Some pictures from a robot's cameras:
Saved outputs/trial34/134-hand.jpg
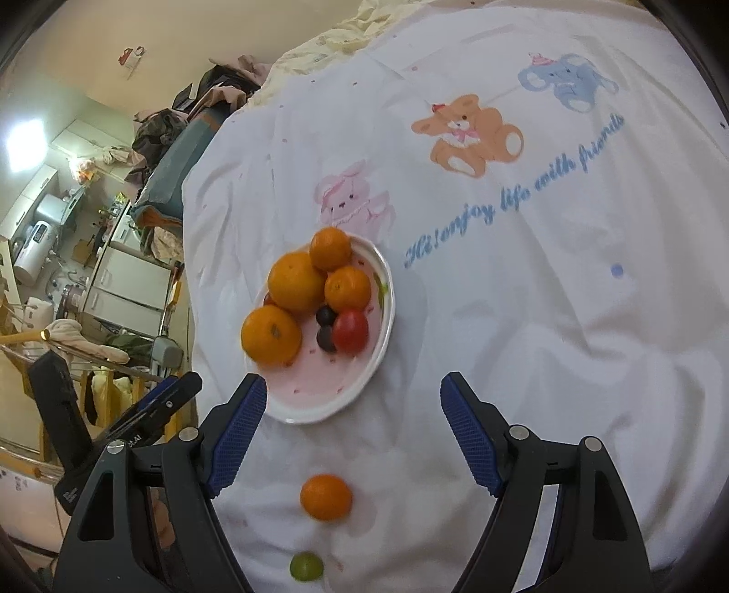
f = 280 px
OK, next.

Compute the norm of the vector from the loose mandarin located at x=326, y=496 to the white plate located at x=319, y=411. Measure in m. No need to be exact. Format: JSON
{"estimate_m": 0.07}
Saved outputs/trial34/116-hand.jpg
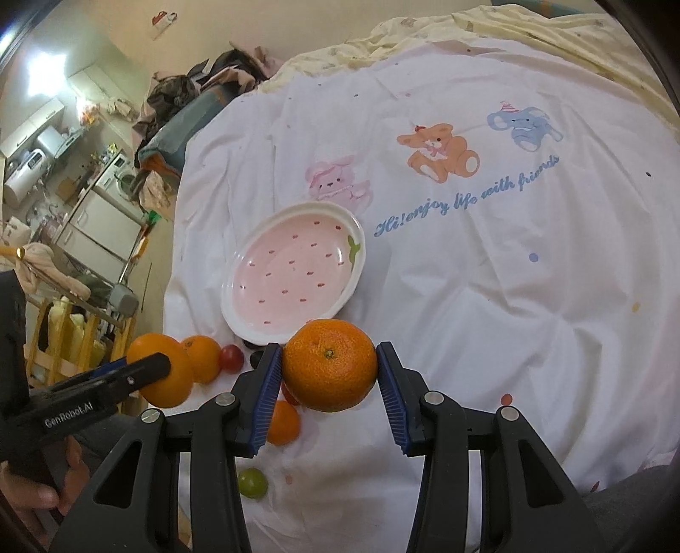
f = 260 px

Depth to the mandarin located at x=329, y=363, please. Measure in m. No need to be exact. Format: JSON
{"estimate_m": 0.10}
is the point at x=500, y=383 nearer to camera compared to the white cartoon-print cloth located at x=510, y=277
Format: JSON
{"estimate": true}
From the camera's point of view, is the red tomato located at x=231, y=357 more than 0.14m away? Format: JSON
{"estimate": true}
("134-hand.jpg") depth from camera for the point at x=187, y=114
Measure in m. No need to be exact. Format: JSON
{"estimate_m": 0.73}
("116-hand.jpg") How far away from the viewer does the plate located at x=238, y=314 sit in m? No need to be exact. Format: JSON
{"estimate_m": 0.31}
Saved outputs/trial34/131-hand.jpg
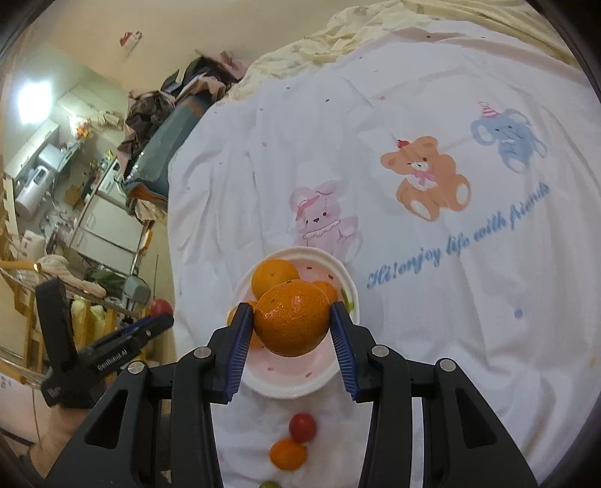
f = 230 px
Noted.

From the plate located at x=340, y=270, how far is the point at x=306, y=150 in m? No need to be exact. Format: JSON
{"estimate_m": 0.25}
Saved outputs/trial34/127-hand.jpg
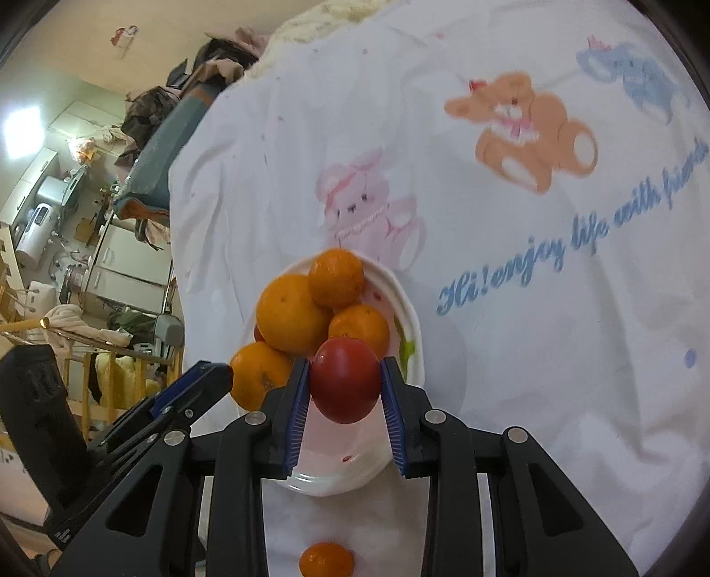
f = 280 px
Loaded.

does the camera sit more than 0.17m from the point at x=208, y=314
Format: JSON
{"estimate": true}
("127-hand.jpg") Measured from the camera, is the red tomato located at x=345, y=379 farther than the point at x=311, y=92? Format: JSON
{"estimate": false}
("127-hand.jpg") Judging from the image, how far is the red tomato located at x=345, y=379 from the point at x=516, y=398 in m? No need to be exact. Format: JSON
{"estimate_m": 0.10}
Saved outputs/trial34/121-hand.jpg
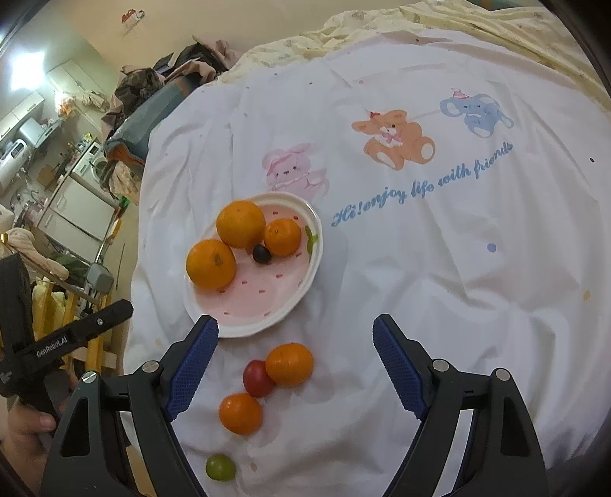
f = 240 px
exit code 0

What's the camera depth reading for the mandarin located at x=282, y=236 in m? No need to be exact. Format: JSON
{"estimate_m": 0.26}
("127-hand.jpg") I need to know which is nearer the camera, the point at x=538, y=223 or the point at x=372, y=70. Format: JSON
{"estimate": "point at x=538, y=223"}
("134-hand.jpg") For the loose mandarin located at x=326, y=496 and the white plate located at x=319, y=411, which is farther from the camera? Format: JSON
{"estimate": "white plate"}
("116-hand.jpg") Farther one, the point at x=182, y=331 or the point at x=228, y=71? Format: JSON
{"estimate": "point at x=228, y=71"}
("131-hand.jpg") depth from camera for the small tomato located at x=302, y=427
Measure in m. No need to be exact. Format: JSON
{"estimate_m": 0.20}
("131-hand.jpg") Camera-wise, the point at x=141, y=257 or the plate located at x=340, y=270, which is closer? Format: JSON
{"estimate": "plate located at x=340, y=270"}
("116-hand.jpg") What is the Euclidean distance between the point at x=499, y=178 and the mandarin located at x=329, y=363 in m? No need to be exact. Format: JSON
{"estimate_m": 0.30}
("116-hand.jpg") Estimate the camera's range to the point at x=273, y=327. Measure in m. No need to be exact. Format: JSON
{"estimate_m": 0.29}
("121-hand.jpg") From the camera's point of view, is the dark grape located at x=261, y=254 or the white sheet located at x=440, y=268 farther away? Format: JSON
{"estimate": "dark grape"}
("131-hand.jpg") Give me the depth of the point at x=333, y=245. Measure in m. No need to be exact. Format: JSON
{"estimate_m": 0.30}
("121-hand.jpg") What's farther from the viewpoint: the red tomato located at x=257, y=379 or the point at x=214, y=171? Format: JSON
{"estimate": "point at x=214, y=171"}
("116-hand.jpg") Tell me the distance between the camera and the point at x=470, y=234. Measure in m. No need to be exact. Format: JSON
{"estimate_m": 0.24}
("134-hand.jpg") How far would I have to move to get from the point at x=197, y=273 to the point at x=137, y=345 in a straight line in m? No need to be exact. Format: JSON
{"estimate_m": 2.02}
